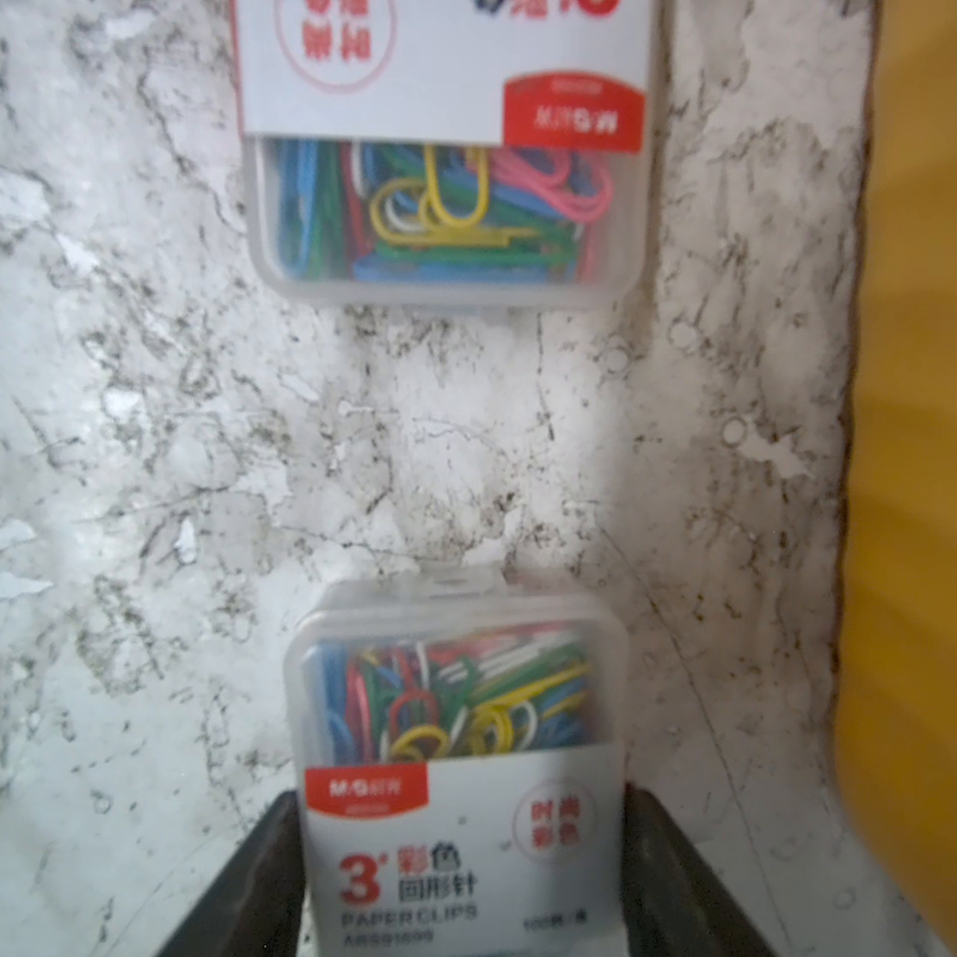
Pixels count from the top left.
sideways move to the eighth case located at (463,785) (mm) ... 1 left
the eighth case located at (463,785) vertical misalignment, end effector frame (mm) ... 14 up
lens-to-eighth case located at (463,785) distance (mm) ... 87
